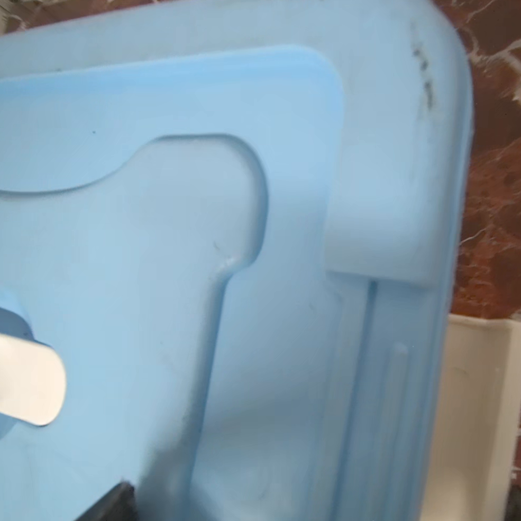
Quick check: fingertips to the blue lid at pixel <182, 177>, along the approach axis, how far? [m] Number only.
0.045
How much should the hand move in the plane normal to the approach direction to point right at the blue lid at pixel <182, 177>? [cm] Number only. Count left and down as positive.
(+3.6, -7.0)
